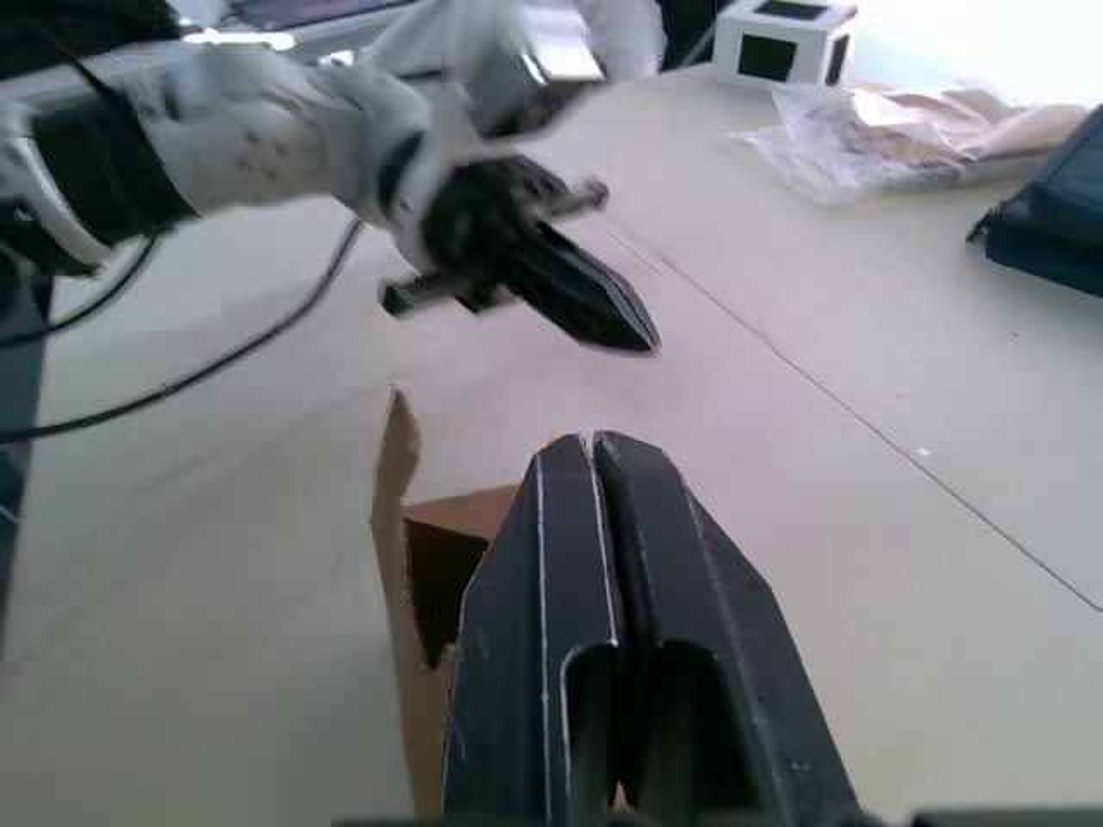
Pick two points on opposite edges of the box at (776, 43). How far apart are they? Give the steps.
Real span ≈ 12.9 cm
Edge pixels: (716, 43), (850, 43)
Span in pixels = 850 - 716 = 134 px
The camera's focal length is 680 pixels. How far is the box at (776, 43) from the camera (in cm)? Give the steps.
Depth = focal length * real span / span in pixels = 680 * 12.9 / 134 = 65.5 cm
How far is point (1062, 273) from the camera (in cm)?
41.3
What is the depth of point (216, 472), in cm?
33.1
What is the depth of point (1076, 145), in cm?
44.1
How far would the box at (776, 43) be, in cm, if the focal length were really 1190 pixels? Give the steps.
Depth = focal length * real span / span in pixels = 1190 * 12.9 / 134 = 114.6 cm
